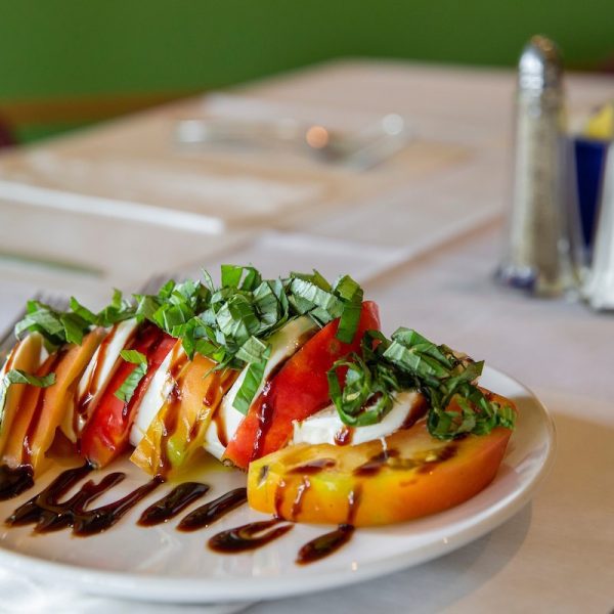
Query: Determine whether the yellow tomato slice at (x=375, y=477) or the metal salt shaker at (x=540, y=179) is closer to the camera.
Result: The yellow tomato slice.
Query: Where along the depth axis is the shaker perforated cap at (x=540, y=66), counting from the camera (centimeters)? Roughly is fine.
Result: 75 centimeters.
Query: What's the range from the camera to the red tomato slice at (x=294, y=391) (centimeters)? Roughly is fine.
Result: 53 centimeters.
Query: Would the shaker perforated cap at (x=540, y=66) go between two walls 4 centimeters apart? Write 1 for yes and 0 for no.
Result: 1
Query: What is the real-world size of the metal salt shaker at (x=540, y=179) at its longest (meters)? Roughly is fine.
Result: 0.12 meters.
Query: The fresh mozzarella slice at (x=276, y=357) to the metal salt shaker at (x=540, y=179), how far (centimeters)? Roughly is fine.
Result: 26 centimeters.
